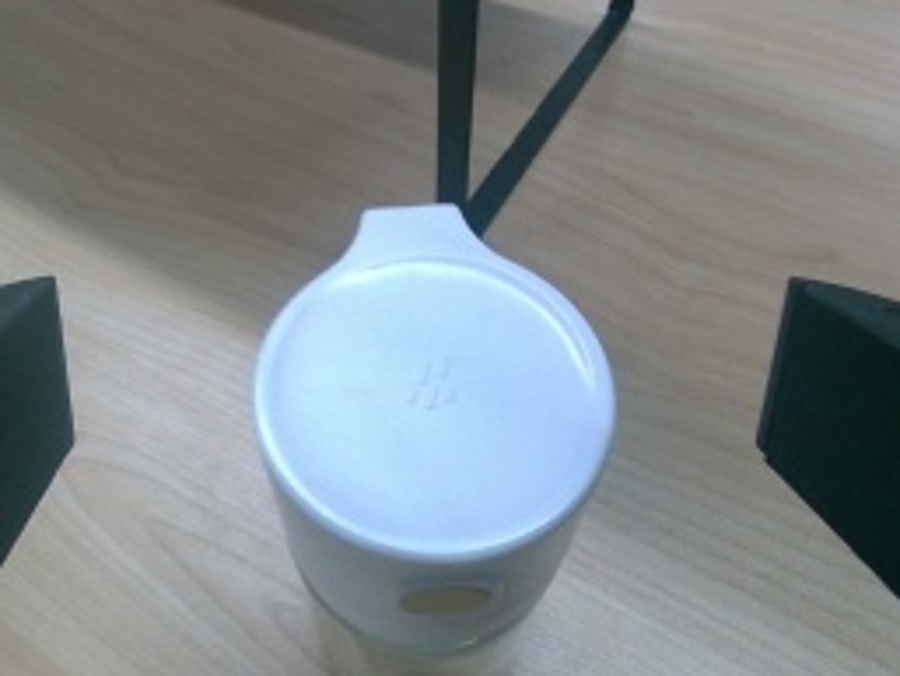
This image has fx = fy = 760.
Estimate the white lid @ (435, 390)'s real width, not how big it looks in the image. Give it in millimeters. Close to 66 mm.
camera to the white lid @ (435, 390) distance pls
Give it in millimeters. Depth: 143 mm.
